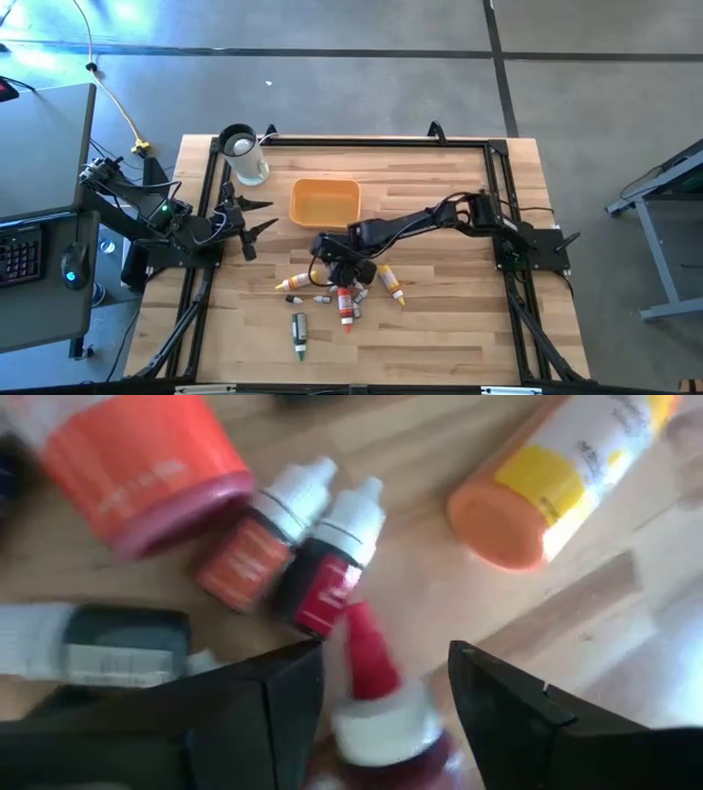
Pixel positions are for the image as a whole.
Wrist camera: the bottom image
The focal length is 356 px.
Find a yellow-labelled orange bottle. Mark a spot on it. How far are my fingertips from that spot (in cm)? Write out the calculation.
Where the fingertips would meet: at (392, 653), depth ≈ 10.9 cm
Yellow-labelled orange bottle: at (560, 470), depth ≈ 9.1 cm
Ahead = object depth − fingertip depth = 9.1 − 10.9 = -1.8 cm
Right of the fingertips ≈ 4.2 cm
Down from the fingertips ≈ -5.0 cm
Distance = √(ahead² + right² + down²) = √((-1.8)² + 4.2² + (-5.0)²) = 6.8 cm
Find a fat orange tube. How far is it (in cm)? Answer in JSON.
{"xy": [511, 516], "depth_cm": 9.7}
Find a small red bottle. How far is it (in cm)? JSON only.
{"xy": [374, 696], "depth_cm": 9.2}
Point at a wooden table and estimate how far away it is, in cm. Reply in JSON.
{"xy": [418, 593], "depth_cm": 11.7}
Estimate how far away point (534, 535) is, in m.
0.096
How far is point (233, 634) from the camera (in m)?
0.097
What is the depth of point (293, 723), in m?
0.071
